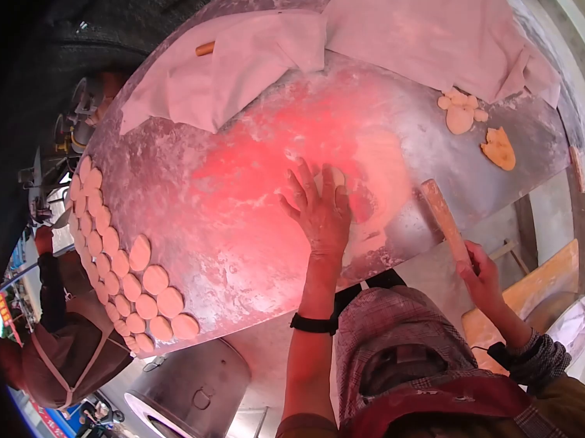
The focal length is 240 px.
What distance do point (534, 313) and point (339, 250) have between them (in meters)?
0.94

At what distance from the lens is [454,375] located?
21.0 centimetres

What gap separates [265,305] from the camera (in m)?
0.51

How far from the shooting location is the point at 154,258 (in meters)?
0.59

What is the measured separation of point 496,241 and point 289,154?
119.4 centimetres

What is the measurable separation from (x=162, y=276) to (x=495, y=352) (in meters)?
0.81

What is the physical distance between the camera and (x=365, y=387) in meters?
0.37

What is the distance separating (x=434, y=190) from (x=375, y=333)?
1.414 ft

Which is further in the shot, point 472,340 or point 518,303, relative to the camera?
point 472,340

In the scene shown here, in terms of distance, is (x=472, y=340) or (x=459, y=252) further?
(x=472, y=340)

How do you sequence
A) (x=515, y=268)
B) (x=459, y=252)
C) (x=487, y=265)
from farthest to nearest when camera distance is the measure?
(x=515, y=268)
(x=459, y=252)
(x=487, y=265)

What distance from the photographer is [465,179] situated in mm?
349

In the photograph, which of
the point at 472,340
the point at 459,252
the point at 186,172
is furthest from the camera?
the point at 472,340

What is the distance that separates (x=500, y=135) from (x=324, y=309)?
450mm

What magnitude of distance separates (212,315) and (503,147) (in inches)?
29.84

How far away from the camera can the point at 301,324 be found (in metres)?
0.33

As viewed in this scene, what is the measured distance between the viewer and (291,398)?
0.27m

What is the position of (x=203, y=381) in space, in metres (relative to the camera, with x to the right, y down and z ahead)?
(-0.694, 1.102, 1.301)

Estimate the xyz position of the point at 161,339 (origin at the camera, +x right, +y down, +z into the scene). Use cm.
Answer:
(-48.9, 40.5, 67.7)

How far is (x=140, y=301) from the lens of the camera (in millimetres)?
660

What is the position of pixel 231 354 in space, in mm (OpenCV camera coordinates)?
(-537, 1048, 1631)

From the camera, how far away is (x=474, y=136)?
0.33 m

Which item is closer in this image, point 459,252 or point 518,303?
point 459,252
